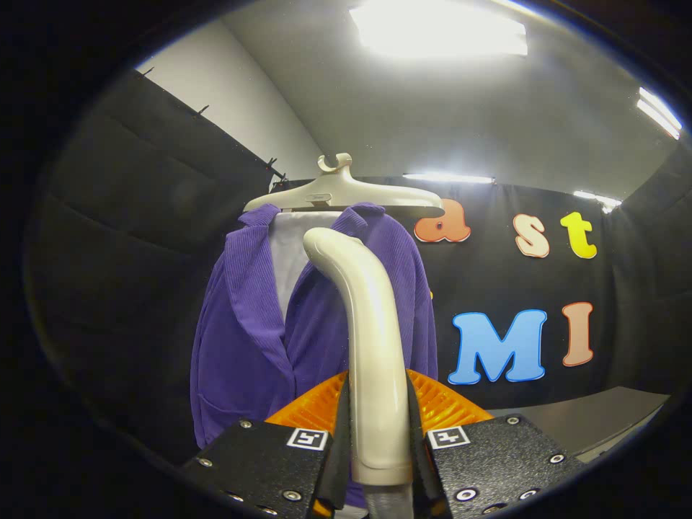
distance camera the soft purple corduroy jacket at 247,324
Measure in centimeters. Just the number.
26.3

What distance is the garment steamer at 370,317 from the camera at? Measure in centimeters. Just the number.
12.6

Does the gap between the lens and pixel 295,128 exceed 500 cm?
no

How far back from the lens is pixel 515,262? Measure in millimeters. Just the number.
739

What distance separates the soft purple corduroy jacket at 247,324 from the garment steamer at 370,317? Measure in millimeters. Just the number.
200

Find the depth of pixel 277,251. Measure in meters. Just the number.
0.352

